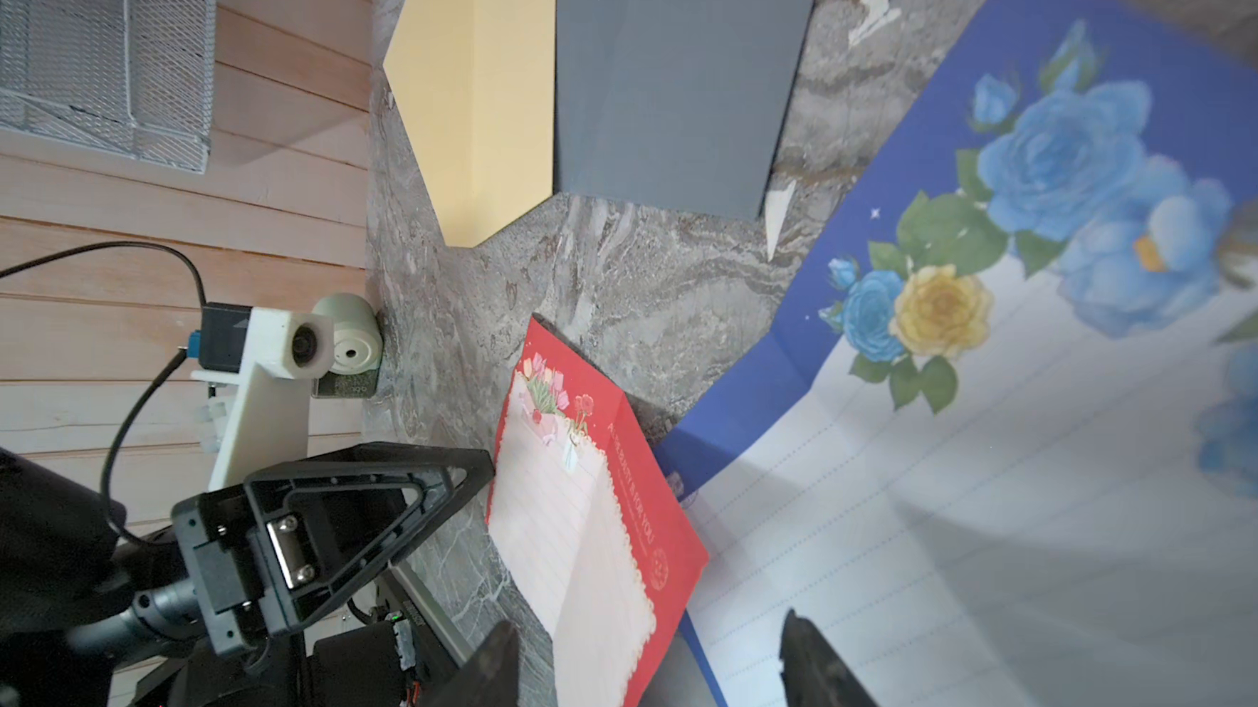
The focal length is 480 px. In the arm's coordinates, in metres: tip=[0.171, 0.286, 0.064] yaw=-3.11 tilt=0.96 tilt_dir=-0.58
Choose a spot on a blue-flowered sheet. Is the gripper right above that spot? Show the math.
Blue-flowered sheet: pixel (1036, 398)
Spot straight below the gripper: (808, 580)
Offset right in the image ≈ 0.050 m
Offset up in the image ≈ 0.047 m
Image right, in the arm's axes = (cos(yaw), sin(yaw)) = (cos(-3.11), sin(-3.11)) = (-1.000, -0.032)
Image up, in the arm's axes = (-sin(yaw), cos(yaw)) = (0.032, -1.000)
Move = offset right × image right + offset up × image up = 0.050 × (-1.000, -0.032) + 0.047 × (0.032, -1.000) = (-0.048, -0.049) m
Goal = tip + move = (0.171, 0.286) + (-0.048, -0.049) = (0.123, 0.237) m
Distance to move = √((-0.048)² + (-0.049)²) = 0.069 m
Lined up (within 0.02 m)? 0.069 ≥ 0.02, so no
